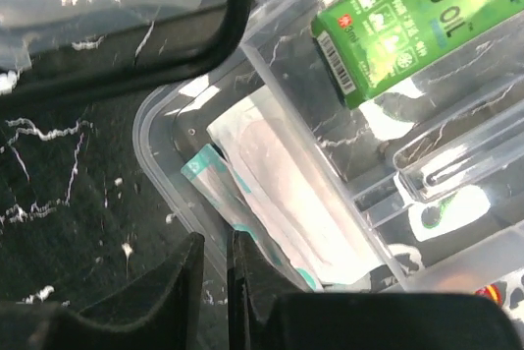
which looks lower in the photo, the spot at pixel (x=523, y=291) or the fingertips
The spot at pixel (x=523, y=291) is lower in the photo.
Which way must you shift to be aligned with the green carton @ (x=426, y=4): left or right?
My answer: right.
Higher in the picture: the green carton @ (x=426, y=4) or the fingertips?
In the picture, the green carton @ (x=426, y=4) appears higher than the fingertips.
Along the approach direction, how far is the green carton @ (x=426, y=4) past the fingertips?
That'd be 3.6 cm.
